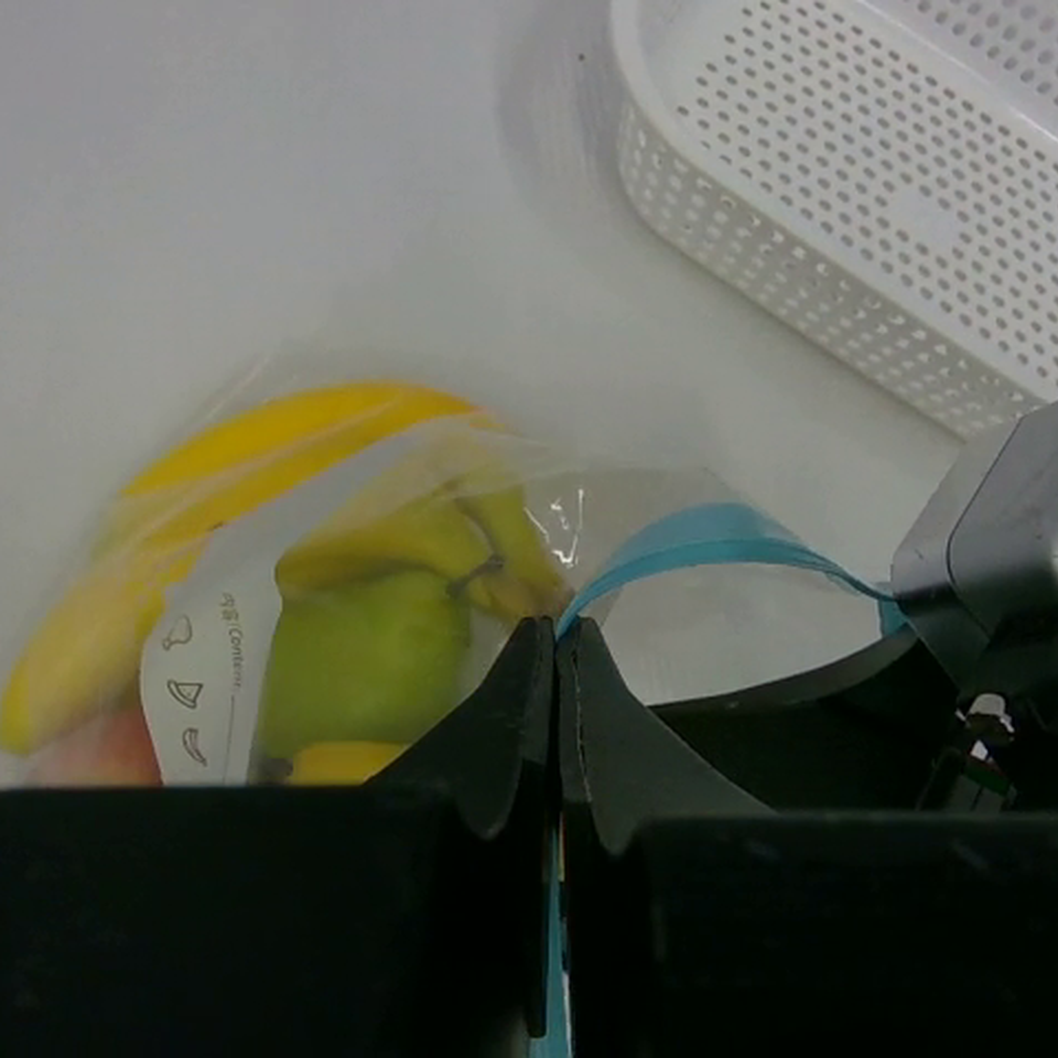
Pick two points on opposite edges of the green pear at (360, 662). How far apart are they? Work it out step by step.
Actual size ≈ 4.9 cm
Edges: (350, 585), (370, 740)
Size in pixels = √((370 - 350)² + (740 - 585)²) = 156 px
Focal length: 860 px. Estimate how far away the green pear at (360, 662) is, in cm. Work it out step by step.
Distance = focal length × actual size / size in pixels = 860 × 4.9 / 156 = 27.0 cm
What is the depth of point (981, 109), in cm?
45.7
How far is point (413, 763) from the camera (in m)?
0.09
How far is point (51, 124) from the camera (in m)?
0.35
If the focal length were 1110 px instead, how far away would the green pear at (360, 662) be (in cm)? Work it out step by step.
Distance = focal length × actual size / size in pixels = 1110 × 4.9 / 156 = 34.9 cm
